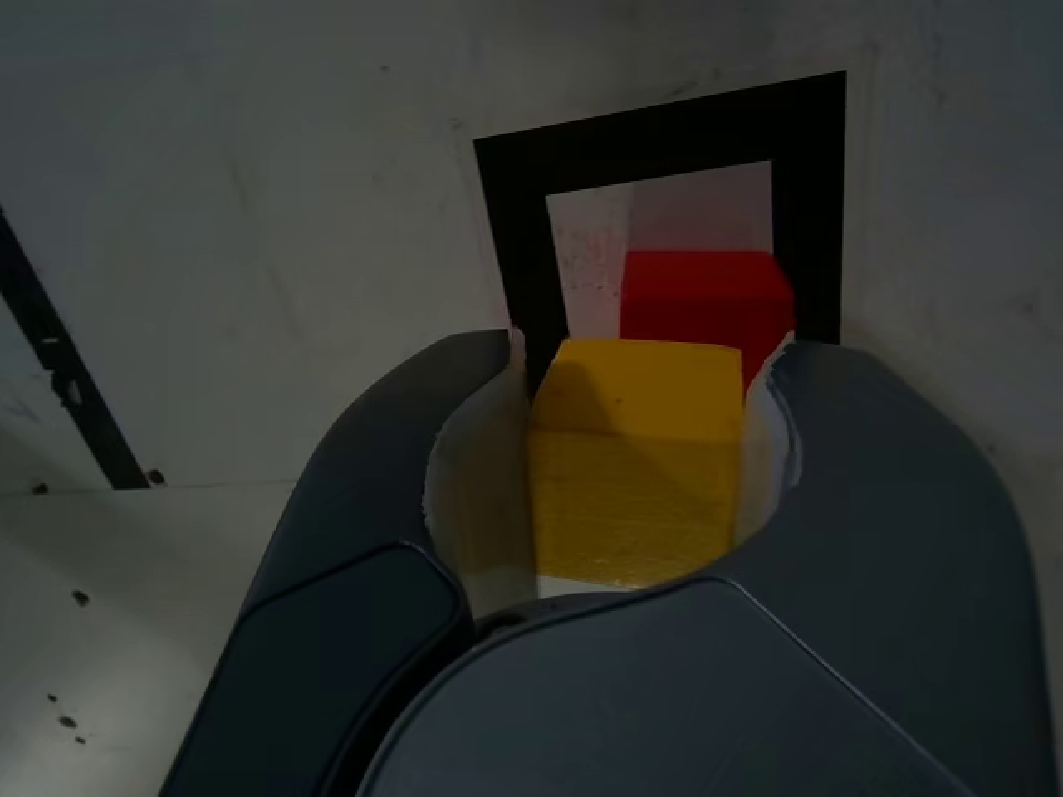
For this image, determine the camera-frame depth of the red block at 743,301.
approximately 5.7 in
